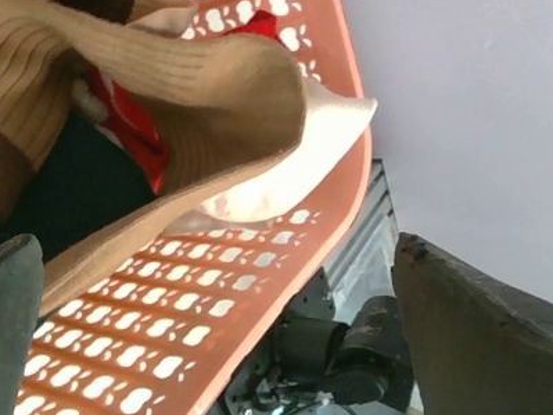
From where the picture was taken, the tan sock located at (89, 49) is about 22.0 cm away.
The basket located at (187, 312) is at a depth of 30.2 cm.
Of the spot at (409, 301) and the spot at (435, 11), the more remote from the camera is the spot at (435, 11).
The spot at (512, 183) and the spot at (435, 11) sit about 22.8 cm from each other.
